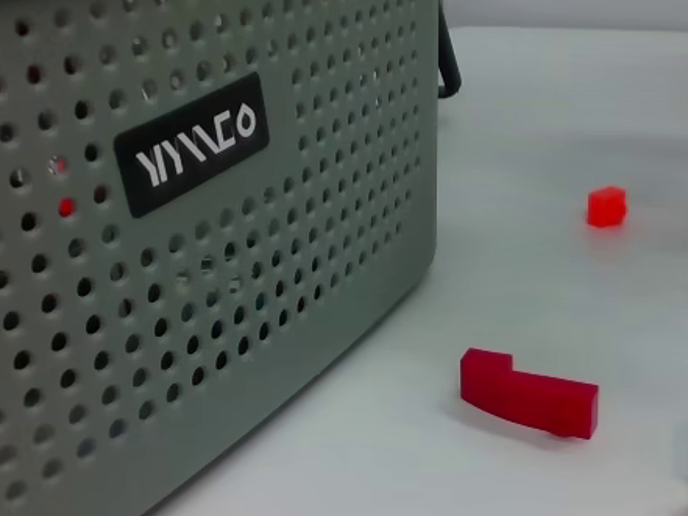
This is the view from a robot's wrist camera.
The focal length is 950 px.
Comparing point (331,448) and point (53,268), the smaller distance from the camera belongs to point (53,268).
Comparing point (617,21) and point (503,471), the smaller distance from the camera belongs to point (503,471).
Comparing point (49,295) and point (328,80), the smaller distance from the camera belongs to point (49,295).
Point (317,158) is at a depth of 12.1 inches.
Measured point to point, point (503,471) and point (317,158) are 4.5 inches apart.
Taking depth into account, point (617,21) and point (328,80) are 26.6 inches apart.
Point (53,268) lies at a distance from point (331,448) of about 4.7 inches.
